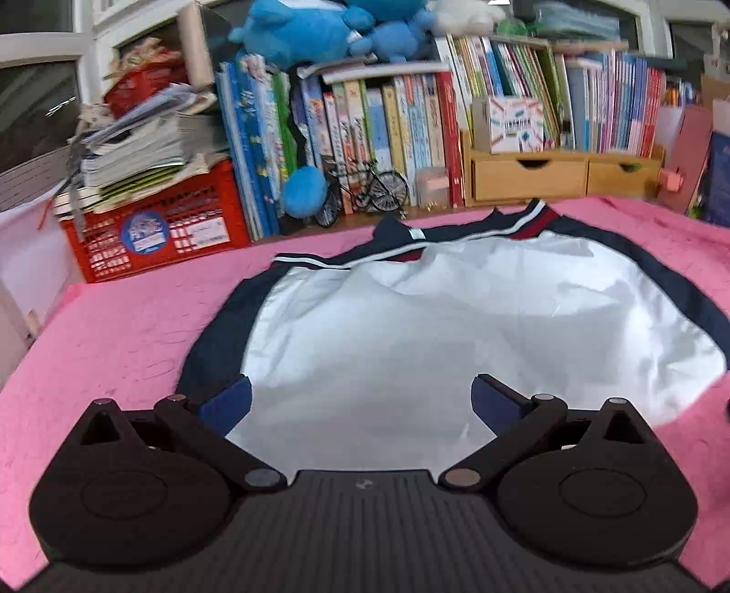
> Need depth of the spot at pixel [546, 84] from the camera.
465 millimeters
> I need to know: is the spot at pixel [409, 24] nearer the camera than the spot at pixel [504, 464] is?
nope
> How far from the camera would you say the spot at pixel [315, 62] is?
413 millimeters
